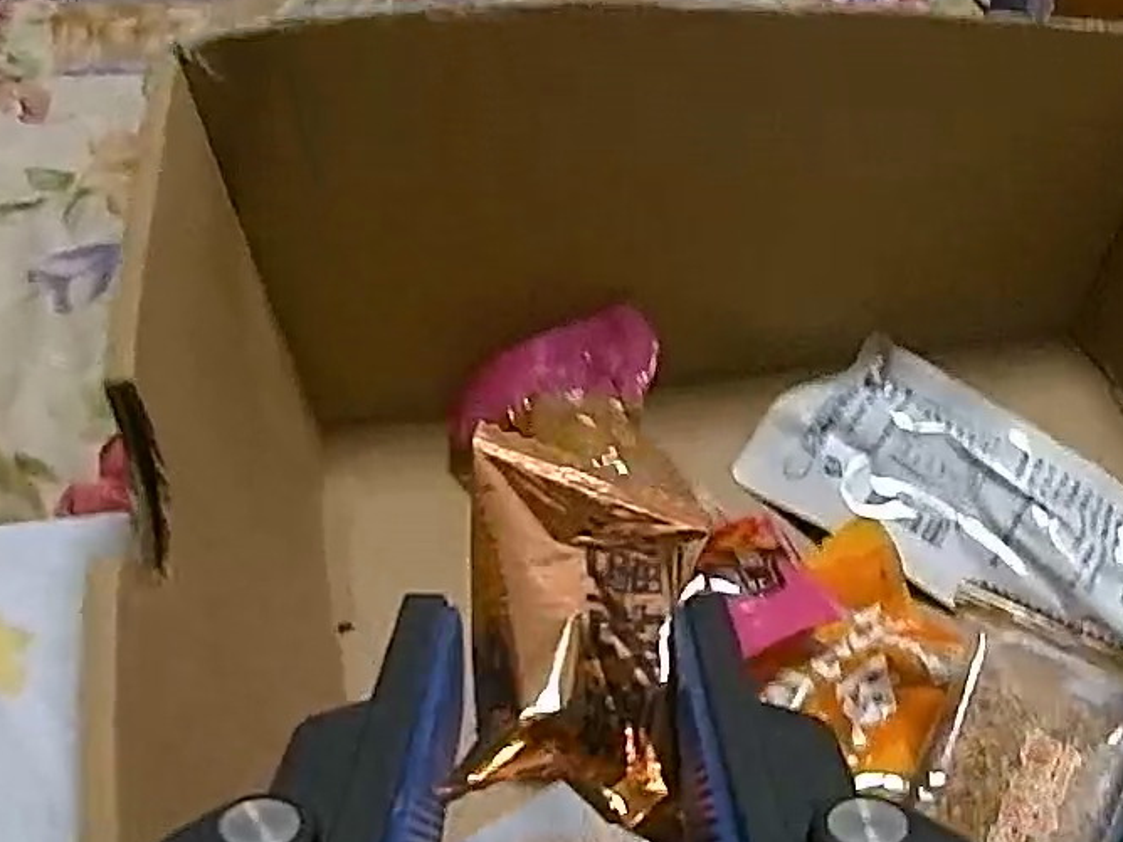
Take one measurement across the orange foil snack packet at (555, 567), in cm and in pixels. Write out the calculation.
Actual size ~ 2.8 cm
Edge pixels: (472, 570), (697, 564)
Size in pixels = sqrt((697 - 472)**2 + (570 - 564)**2) = 225 px
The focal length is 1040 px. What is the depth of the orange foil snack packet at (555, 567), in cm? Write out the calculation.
Distance = focal length * actual size / size in pixels = 1040 * 2.8 / 225 = 12.9 cm
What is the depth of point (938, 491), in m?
0.271
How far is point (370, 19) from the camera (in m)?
0.215
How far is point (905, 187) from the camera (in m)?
0.283
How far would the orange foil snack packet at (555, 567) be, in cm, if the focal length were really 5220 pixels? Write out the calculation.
Distance = focal length * actual size / size in pixels = 5220 * 2.8 / 225 = 65.0 cm
